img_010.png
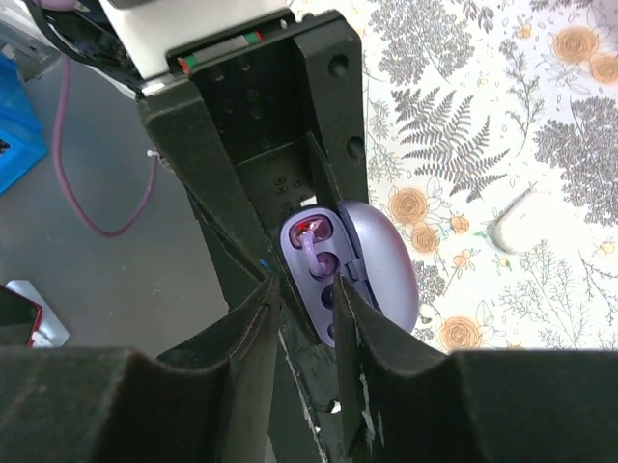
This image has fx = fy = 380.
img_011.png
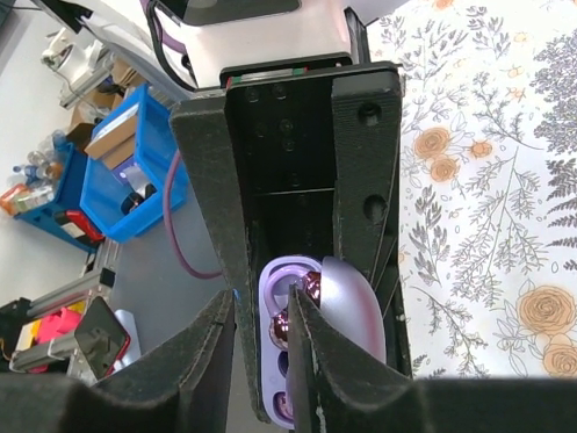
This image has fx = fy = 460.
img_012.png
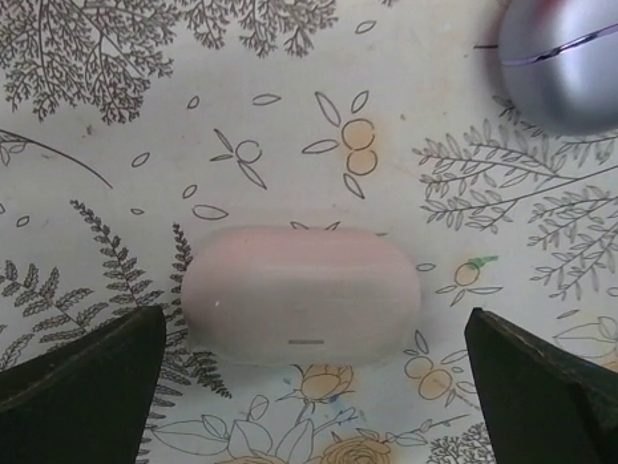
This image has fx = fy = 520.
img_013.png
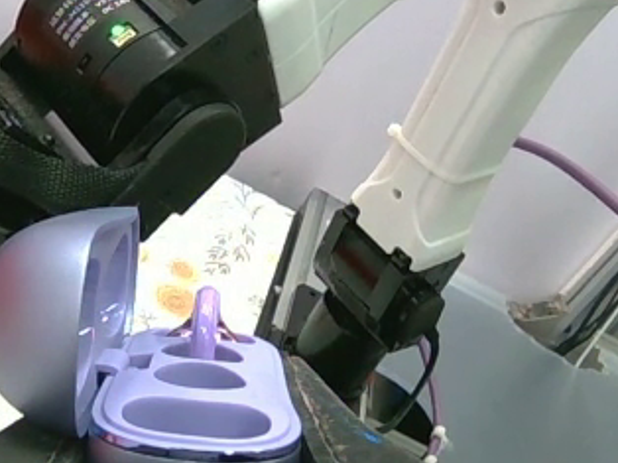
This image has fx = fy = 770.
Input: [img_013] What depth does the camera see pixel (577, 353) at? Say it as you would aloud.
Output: Eighty-three centimetres.
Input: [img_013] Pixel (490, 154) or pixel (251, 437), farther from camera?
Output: Pixel (490, 154).
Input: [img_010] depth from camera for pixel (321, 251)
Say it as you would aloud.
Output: Fifteen centimetres.
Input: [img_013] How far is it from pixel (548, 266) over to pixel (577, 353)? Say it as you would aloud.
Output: Nine centimetres.
